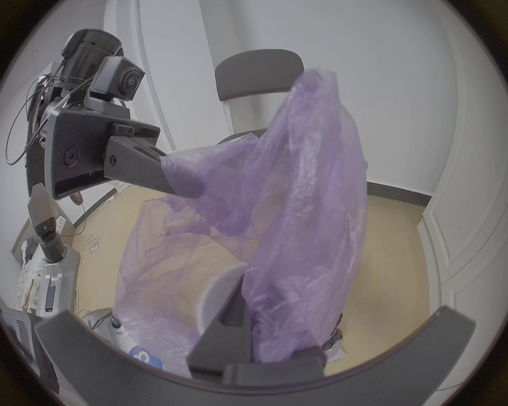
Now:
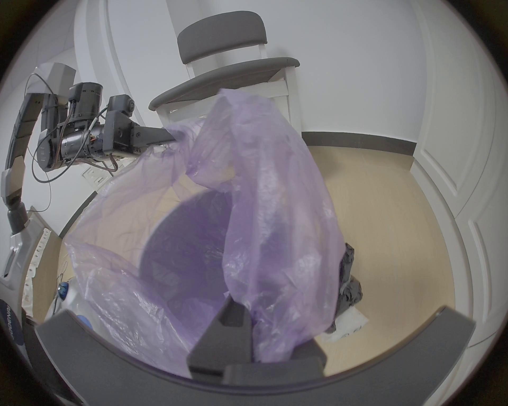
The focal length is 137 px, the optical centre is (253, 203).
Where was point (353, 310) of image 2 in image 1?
[335, 345]
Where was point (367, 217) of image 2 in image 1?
[366, 274]
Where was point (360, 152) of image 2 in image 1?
[374, 200]
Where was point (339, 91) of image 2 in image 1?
[365, 142]
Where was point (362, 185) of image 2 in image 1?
[369, 241]
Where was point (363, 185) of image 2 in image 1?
[371, 241]
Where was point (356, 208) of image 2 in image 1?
[359, 264]
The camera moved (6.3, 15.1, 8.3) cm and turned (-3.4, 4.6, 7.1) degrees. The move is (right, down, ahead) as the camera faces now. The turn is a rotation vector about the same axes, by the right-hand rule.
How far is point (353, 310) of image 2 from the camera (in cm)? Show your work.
Same point in image 1: (335, 345)
Lens distortion: too large to triangulate
Estimated depth ≈ 18.1 cm
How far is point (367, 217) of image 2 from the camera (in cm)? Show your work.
Same point in image 1: (366, 274)
Lens distortion: too large to triangulate
Estimated depth ≈ 36.9 cm
